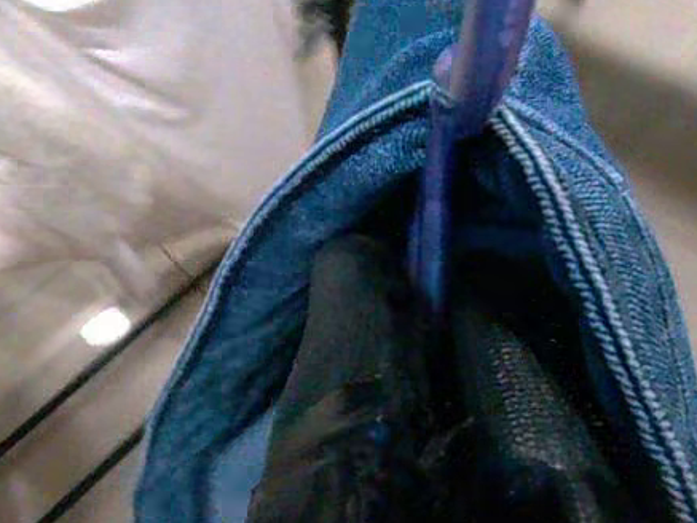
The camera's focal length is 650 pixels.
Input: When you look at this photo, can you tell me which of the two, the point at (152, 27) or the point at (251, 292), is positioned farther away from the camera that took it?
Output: the point at (152, 27)
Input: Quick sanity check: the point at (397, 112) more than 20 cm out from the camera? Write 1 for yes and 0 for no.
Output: 0
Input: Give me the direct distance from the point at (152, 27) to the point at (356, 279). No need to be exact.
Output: approximately 56 cm
